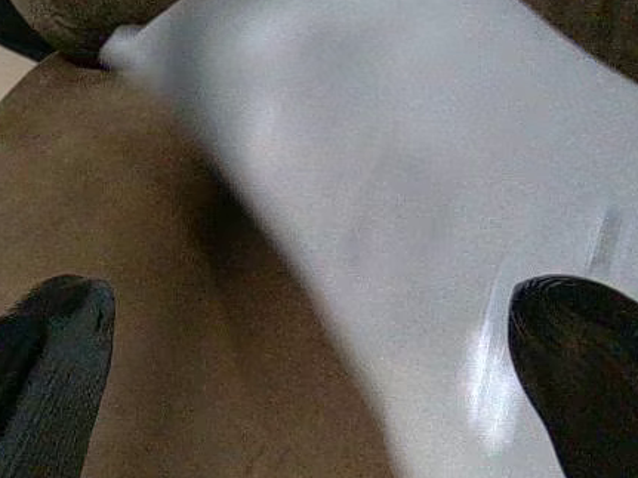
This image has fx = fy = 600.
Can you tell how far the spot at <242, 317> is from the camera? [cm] 38.8
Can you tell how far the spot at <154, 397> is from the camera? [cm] 36.3
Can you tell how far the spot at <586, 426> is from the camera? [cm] 8.4
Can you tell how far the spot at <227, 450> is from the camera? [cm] 34.5
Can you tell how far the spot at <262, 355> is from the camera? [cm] 37.4
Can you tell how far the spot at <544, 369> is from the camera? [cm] 9.5
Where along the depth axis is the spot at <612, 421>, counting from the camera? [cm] 7.9
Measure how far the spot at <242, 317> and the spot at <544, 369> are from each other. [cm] 30.7
